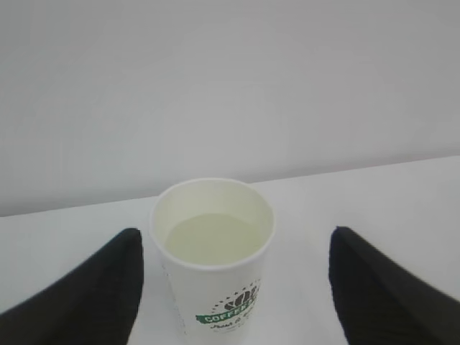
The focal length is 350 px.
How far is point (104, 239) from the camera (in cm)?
37.8
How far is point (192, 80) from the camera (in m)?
0.39
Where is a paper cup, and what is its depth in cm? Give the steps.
Pixel: (214, 296)
Edge pixels: (162, 261), (262, 261)
Size in pixels = 262 - 162 = 100 px
Actual size ~ 6.1 cm
Depth = focal length * actual size / size in pixels = 350 * 6.1 / 100 = 21.4 cm
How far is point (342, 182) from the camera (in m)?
0.46
